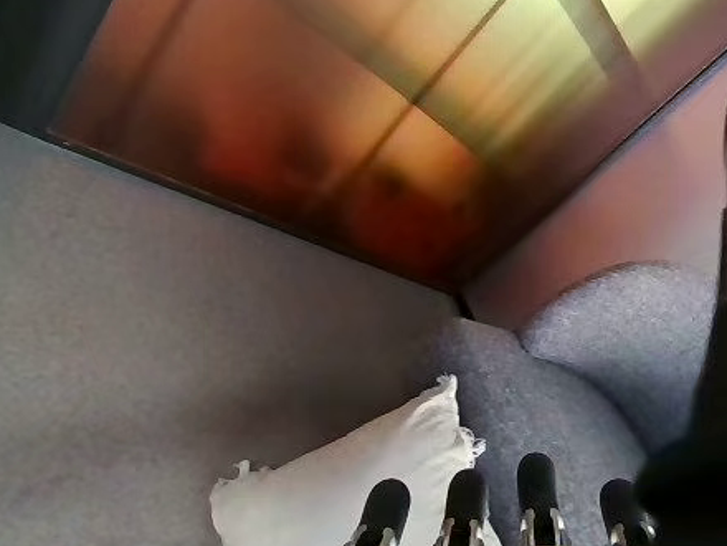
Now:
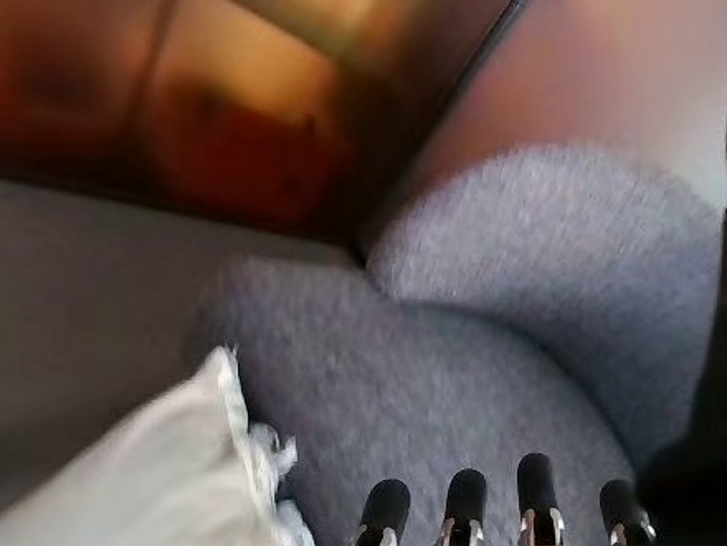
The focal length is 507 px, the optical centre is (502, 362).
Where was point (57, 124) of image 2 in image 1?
[298, 189]
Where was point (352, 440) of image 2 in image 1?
[521, 447]
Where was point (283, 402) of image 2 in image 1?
[479, 415]
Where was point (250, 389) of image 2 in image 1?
[461, 404]
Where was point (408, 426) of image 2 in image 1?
[549, 444]
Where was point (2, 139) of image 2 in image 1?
[261, 194]
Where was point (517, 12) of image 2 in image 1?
[632, 144]
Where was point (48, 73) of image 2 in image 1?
[307, 157]
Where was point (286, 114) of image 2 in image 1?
[443, 200]
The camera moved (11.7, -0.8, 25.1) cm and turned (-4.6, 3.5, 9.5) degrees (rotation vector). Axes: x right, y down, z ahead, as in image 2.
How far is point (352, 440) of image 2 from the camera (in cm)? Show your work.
Same point in image 1: (521, 447)
Lens distortion: small
Corrected for the turn = (521, 447) rotated by (4.6, -3.5, -9.5) degrees = (500, 404)
Parallax in x = 500 − 352 = 148 px
Pixels from centre = 500 − 502 = -2 px
Depth = (focal length × move right − pixels from centre × move ahead) ÷ parallax = (507 × 11.7 − (-2) × 25.1) ÷ 148 = (5931.9 − (-50.2)) ÷ 148 = 5982.1 ÷ 148 = 40.4 cm
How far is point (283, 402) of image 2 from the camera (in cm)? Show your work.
Same point in image 1: (479, 415)
Lens distortion: small
Corrected for the turn = (479, 415) rotated by (4.6, -3.5, -9.5) degrees = (454, 380)
Parallax in x = 454 − 283 = 171 px
Pixels from centre = 454 − 502 = -48 px
Depth = (focal length × move right − pixels from centre × move ahead) ÷ parallax = (507 × 11.7 − (-48) × 25.1) ÷ 171 = (5931.9 − (-1204.8)) ÷ 171 = 7136.7 ÷ 171 = 41.7 cm
